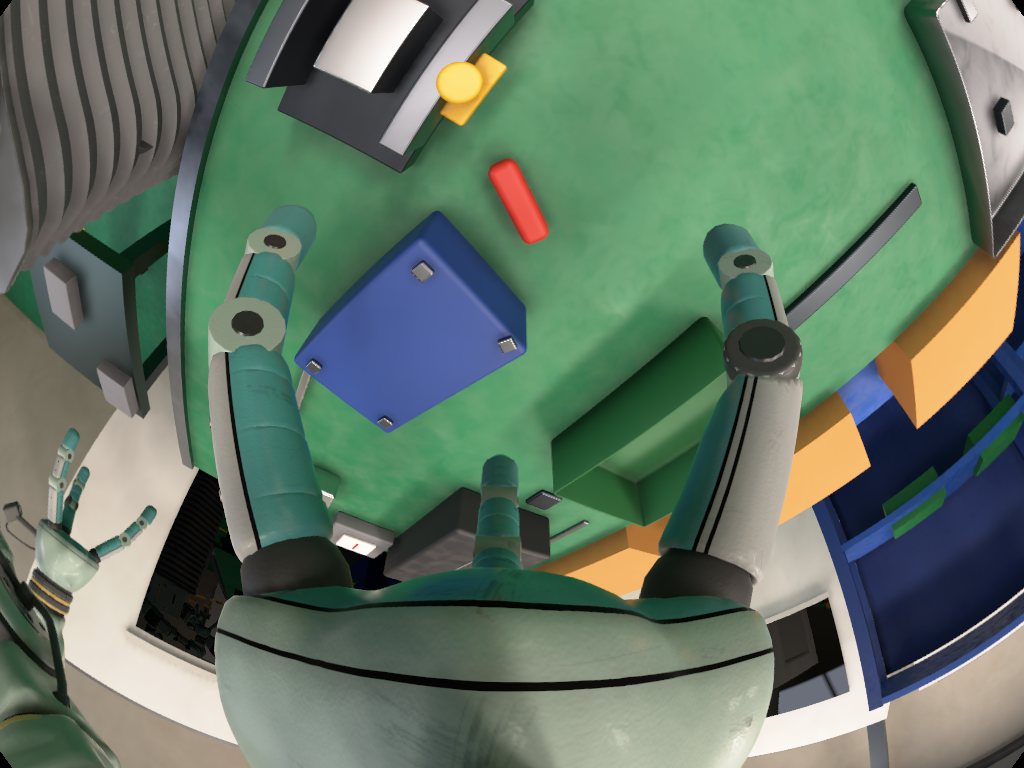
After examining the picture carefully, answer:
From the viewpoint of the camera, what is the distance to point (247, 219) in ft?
1.025

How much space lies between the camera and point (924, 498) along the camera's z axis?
0.818 metres

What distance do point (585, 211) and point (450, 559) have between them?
0.619m

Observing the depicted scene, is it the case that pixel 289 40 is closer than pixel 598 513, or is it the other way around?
pixel 289 40

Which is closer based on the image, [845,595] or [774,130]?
[774,130]

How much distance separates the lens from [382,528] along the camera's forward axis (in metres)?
0.765

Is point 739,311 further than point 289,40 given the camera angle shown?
No

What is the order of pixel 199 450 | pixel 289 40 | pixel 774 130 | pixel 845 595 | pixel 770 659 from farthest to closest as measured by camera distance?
pixel 845 595 → pixel 199 450 → pixel 774 130 → pixel 289 40 → pixel 770 659

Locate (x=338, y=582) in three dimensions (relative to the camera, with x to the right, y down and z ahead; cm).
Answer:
(-2.6, 3.0, 4.8)

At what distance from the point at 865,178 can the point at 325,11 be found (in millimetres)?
533

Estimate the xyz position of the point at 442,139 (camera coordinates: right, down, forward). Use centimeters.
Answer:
(-6.0, -21.0, 27.6)

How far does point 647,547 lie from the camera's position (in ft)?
2.452

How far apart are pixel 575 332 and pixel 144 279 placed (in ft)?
6.539

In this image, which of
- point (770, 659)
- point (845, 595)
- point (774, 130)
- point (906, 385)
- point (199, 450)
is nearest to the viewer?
point (770, 659)

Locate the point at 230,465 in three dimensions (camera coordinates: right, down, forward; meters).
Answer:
(-0.045, 0.013, 0.048)

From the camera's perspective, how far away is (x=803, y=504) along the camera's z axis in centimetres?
63.2

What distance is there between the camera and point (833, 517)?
1.425 m

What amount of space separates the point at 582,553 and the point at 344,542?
54.7 centimetres

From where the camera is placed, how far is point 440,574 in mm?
35

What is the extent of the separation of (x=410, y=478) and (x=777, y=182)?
669mm

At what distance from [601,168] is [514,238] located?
4.15 inches

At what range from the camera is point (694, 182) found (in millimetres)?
292

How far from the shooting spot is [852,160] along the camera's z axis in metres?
0.239
